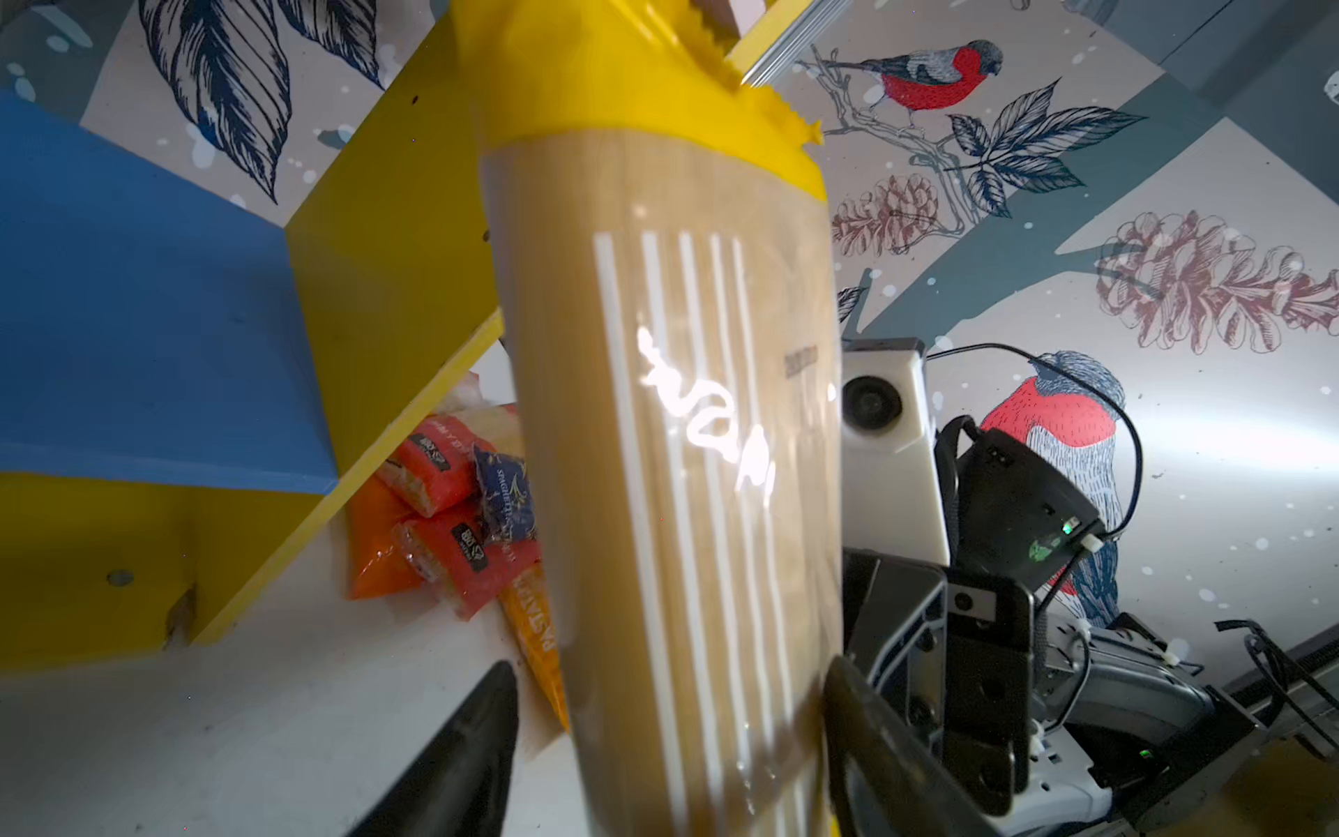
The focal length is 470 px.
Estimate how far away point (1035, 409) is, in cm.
63.0
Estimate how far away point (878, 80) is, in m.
0.72
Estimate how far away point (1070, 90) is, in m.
0.63
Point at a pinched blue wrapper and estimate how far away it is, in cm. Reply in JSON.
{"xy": [504, 486], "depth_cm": 42.0}
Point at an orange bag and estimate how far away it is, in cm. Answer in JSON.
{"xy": [383, 573], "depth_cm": 36.4}
